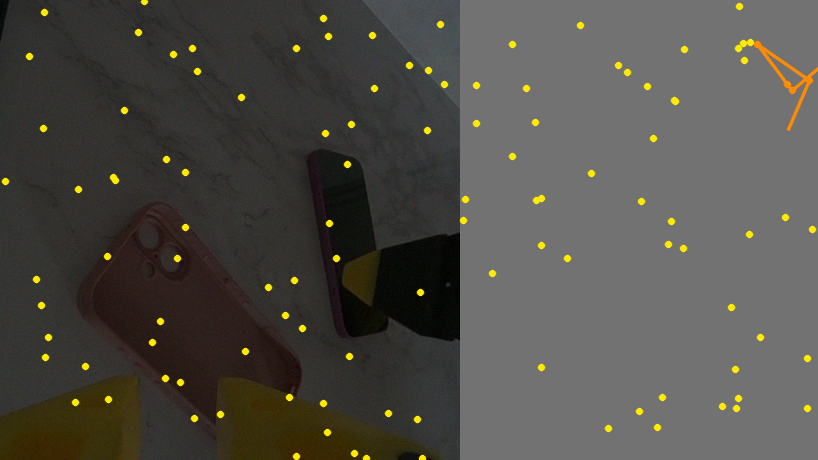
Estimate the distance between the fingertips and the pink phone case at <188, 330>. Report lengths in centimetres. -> Around 15.9 centimeters to the pink phone case at <188, 330>.
